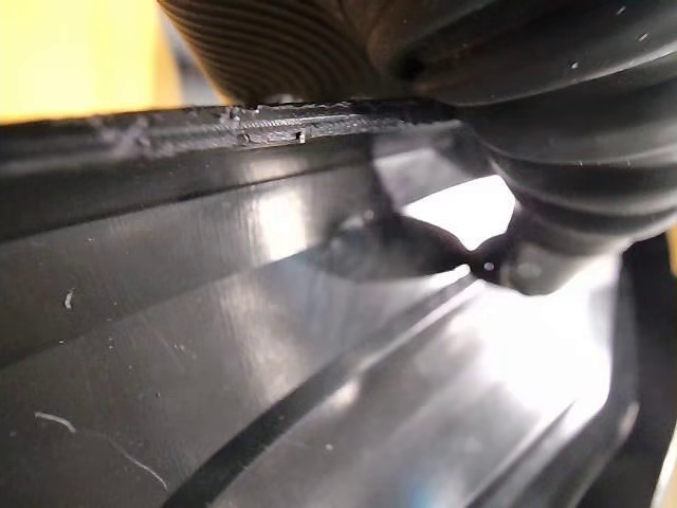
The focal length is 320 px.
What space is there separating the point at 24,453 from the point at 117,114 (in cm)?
8.0

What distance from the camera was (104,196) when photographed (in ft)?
0.229

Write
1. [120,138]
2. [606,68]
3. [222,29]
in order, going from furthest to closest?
1. [222,29]
2. [120,138]
3. [606,68]

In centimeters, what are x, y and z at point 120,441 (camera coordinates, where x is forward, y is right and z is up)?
(8.1, -5.8, -4.6)

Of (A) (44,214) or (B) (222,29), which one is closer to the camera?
(A) (44,214)

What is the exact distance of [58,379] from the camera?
74 millimetres

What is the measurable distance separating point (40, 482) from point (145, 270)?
56 mm

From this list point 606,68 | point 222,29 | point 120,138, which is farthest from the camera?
point 222,29

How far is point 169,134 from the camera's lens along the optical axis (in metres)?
0.068

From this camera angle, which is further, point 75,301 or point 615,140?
point 75,301

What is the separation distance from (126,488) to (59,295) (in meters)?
0.054

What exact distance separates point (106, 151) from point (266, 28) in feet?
0.163

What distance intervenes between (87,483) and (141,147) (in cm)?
8.4

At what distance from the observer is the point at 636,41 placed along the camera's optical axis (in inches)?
1.45

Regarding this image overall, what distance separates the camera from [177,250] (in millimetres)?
79

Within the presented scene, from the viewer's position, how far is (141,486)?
85mm

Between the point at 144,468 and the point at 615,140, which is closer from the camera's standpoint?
the point at 615,140

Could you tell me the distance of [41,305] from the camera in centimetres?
7.0

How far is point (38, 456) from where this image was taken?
0.074 m

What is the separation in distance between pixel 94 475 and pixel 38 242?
0.195ft

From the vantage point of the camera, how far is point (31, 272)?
0.069 metres

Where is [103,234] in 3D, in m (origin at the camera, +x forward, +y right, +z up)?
(0.073, -0.056, 0.007)

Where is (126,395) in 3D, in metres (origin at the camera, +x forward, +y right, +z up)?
(0.080, -0.056, -0.033)
